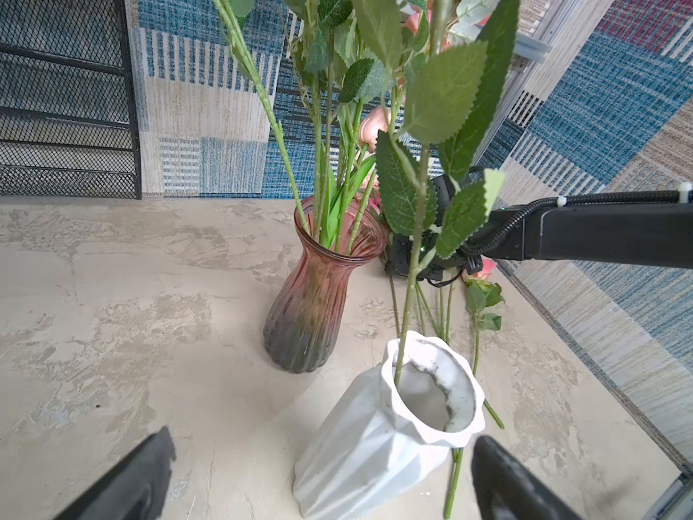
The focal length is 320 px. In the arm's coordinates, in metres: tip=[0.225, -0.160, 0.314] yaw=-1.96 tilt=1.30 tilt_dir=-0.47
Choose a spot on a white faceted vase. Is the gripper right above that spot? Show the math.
White faceted vase: pixel (382, 441)
Where the gripper would land: below the image
Gap right in the image ≈ 0.070 m
Gap up in the image ≈ 0.046 m
Image right, in the arm's axes = (cos(yaw), sin(yaw)) = (cos(-1.96), sin(-1.96)) = (-0.379, -0.925)
Image up, in the arm's axes = (-sin(yaw), cos(yaw)) = (0.925, -0.379)
Move = gap right * image right + gap up * image up = 0.070 * (-0.379, -0.925) + 0.046 * (0.925, -0.379) = (0.016, -0.082) m
New position = tip + move = (0.225, -0.160) + (0.016, -0.082) = (0.241, -0.242) m
Distance to move = sqrt(0.016^2 + (-0.082)^2) = 0.084 m
Lined up (within 0.02 m)? 0.084 >= 0.02, so no
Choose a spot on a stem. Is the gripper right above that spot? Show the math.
Stem: pixel (237, 42)
Where the gripper would land: below the image
Gap right in the image ≈ -0.067 m
Gap up in the image ≈ 0.220 m
Image right, in the arm's axes = (cos(yaw), sin(yaw)) = (cos(-1.96), sin(-1.96)) = (-0.379, -0.925)
Image up, in the arm's axes = (-sin(yaw), cos(yaw)) = (0.925, -0.379)
Move = gap right * image right + gap up * image up = -0.067 * (-0.379, -0.925) + 0.220 * (0.925, -0.379) = (0.229, -0.021) m
New position = tip + move = (0.225, -0.160) + (0.229, -0.021) = (0.454, -0.181) m
Distance to move = sqrt(0.229^2 + (-0.021)^2) = 0.230 m
Lined up (within 0.02 m)? 0.230 >= 0.02, so no
